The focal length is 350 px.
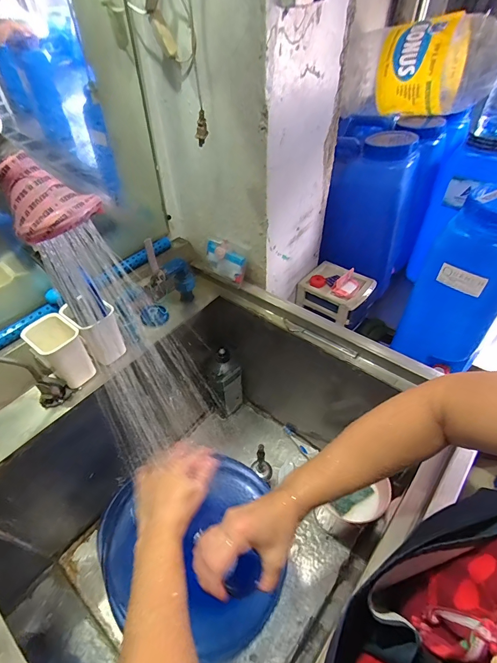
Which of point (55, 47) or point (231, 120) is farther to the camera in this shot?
point (55, 47)

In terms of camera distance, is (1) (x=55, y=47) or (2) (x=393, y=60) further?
(1) (x=55, y=47)

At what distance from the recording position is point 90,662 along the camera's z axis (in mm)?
628

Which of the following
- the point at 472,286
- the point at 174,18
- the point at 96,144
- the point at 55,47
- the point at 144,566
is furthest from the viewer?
the point at 55,47

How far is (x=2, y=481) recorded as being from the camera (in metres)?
0.69

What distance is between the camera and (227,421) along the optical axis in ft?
3.18

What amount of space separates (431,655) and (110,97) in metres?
0.96

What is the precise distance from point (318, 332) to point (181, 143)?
0.45 meters

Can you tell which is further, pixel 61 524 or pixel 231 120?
pixel 61 524

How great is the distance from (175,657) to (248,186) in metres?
0.66

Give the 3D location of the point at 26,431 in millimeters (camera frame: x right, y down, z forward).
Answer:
(-386, 176, 579)

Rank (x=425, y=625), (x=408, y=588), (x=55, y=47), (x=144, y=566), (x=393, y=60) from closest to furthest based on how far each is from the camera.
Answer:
(x=425, y=625), (x=408, y=588), (x=144, y=566), (x=393, y=60), (x=55, y=47)

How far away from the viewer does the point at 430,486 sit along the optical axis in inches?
18.78

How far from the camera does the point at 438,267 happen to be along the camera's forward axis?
26.76 inches

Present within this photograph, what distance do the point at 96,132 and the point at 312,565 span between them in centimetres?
134.5

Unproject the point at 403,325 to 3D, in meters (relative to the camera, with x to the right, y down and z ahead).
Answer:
(0.356, -0.010, 0.816)

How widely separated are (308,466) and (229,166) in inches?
20.91

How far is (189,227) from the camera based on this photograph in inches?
32.30

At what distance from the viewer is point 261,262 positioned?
75.0cm

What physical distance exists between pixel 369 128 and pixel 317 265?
41.0cm

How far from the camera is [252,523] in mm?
369

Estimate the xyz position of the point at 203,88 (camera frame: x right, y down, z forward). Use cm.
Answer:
(-7.5, -39.3, 58.8)

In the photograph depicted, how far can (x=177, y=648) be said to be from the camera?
268 millimetres
